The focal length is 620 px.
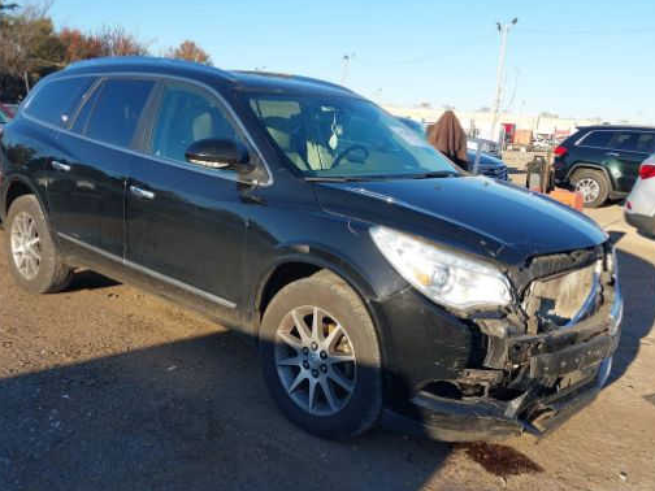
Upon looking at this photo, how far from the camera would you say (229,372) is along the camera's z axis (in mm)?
4043

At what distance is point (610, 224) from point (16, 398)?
10519 mm

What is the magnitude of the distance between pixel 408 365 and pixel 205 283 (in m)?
1.46

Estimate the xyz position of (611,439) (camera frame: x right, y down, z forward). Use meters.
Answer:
(1.66, 1.14, 3.65)

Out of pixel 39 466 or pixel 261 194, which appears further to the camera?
pixel 261 194

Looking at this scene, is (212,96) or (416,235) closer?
(416,235)

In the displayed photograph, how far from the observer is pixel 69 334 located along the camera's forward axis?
4.47 m

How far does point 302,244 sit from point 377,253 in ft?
1.47

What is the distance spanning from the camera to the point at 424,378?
288 cm

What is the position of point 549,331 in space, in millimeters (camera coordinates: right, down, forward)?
(1058, 413, 2981)

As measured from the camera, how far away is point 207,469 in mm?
2955

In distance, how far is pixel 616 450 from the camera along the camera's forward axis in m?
3.54

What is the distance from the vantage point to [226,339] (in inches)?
180

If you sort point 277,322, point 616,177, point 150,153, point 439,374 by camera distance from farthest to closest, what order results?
point 616,177
point 150,153
point 277,322
point 439,374

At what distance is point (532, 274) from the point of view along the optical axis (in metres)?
2.95

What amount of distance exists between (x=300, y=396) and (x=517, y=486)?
3.91ft

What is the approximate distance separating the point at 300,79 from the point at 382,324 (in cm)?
254

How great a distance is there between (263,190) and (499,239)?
131cm

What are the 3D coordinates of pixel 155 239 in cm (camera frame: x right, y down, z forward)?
(-112, -4, 400)

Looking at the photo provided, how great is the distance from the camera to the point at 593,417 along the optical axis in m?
3.90

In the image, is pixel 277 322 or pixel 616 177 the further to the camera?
pixel 616 177

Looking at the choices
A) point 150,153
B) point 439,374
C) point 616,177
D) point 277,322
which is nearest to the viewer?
point 439,374

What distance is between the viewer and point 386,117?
475cm
